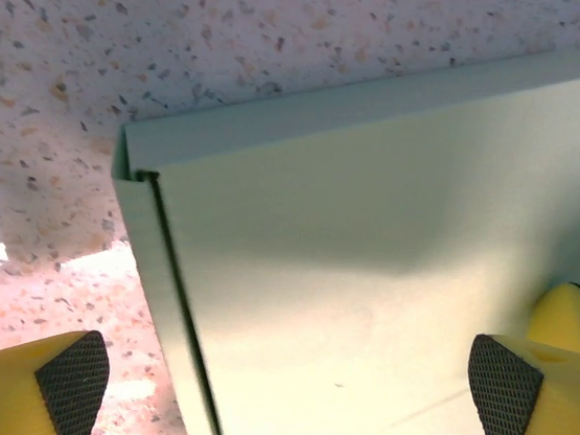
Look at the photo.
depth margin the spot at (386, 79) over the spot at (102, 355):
31 millimetres
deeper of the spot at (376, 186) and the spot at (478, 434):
the spot at (478, 434)
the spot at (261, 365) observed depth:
103 millimetres
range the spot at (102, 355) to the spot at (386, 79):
108 millimetres
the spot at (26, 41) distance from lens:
89 millimetres
